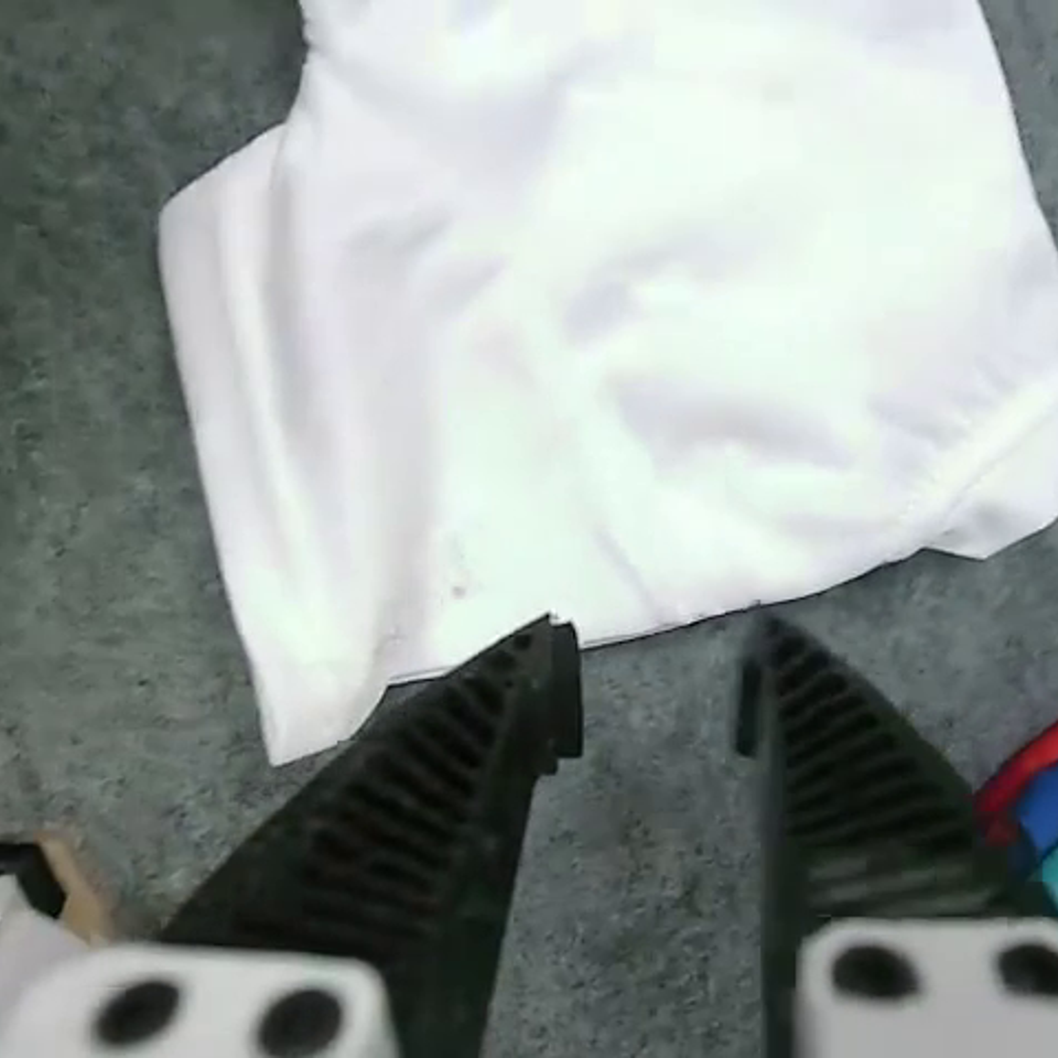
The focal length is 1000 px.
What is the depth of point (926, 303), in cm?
25.9
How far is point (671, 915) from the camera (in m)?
0.250
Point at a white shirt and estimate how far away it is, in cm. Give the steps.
Location: (655, 333)
Edges: (190, 412), (1025, 166)
Size in the image = √((1025 − 190)² + (412 − 166)²) = 870 px
Physical size ≈ 21.4 cm
Depth = focal length × physical size / size in the image = 1000 × 21.4 / 870 = 24.6 cm
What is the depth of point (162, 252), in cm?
19.7
